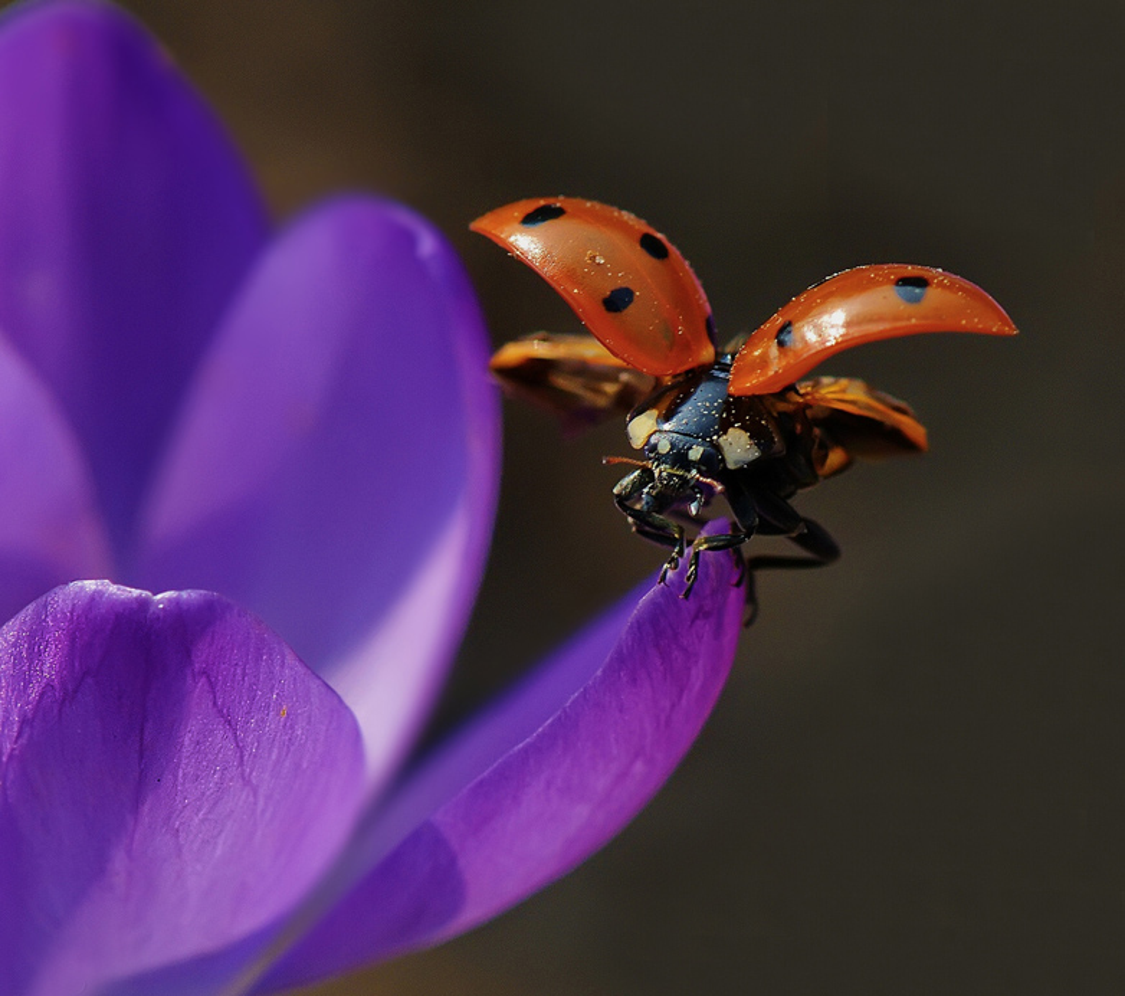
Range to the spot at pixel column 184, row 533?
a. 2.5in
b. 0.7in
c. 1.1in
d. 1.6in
a. 2.5in
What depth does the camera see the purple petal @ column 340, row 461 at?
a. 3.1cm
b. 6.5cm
b. 6.5cm
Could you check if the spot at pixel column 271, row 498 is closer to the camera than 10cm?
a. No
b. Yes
b. Yes
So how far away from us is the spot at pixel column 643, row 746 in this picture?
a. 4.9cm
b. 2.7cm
a. 4.9cm
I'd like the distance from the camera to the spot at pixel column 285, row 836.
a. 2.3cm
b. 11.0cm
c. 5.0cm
c. 5.0cm
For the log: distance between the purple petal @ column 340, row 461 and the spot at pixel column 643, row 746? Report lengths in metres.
0.018m
